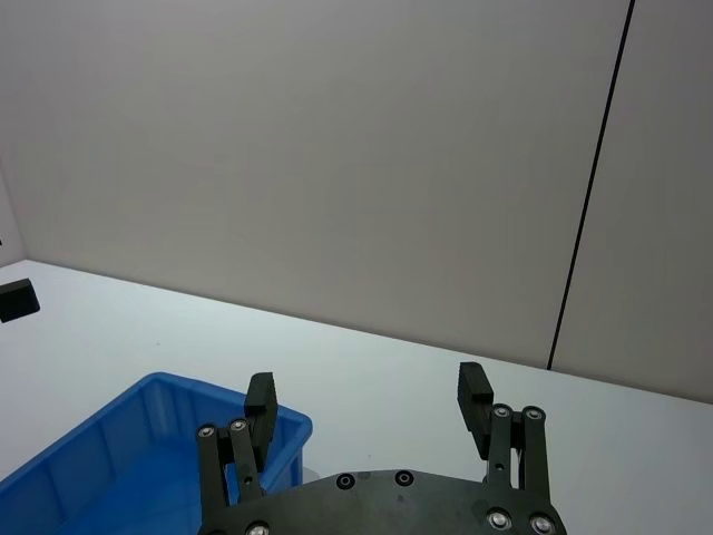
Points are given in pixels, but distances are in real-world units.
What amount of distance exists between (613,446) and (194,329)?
0.54 m

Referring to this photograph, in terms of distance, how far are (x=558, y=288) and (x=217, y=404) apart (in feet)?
1.31

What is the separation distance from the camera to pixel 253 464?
12.5cm

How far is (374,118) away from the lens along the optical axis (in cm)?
52.8

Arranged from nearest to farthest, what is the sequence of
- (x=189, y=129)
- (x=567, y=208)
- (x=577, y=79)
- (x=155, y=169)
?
(x=577, y=79) → (x=567, y=208) → (x=189, y=129) → (x=155, y=169)

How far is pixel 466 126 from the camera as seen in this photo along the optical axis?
0.49 meters

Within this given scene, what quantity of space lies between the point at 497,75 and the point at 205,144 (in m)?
0.40

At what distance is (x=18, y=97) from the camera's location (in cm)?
71.6

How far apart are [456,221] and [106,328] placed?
1.688 ft

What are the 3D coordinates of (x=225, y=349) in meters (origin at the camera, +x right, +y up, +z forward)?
(-0.173, -0.109, 0.588)

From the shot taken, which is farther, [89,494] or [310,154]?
[310,154]

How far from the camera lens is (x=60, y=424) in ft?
1.53

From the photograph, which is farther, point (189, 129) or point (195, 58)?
point (189, 129)

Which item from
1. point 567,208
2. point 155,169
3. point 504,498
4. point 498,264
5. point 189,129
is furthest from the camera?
point 155,169

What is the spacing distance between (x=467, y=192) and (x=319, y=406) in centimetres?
30.1

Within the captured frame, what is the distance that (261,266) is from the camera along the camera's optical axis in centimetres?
66.5

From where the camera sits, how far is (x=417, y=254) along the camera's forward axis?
0.57 metres

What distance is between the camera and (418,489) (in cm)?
10.3

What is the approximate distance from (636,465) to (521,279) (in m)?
0.22

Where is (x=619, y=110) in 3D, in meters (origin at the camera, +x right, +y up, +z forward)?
(0.268, 0.158, 0.438)

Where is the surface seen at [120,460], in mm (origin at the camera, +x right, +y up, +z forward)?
(-211, -174, 392)

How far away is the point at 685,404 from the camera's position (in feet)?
1.64

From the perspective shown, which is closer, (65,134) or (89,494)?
(89,494)
